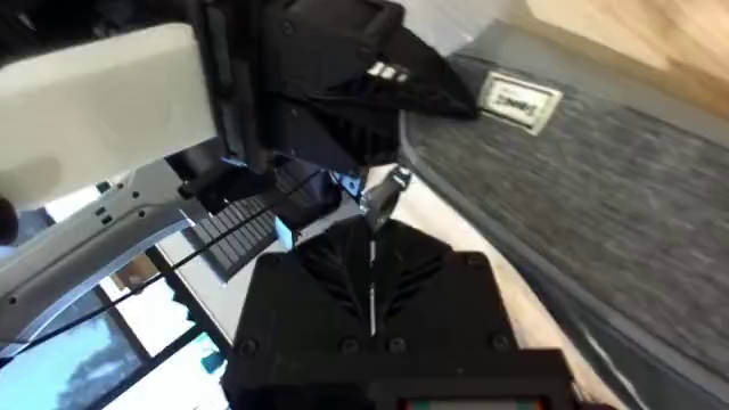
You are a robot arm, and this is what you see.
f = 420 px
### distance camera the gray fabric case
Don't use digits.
sixteen centimetres

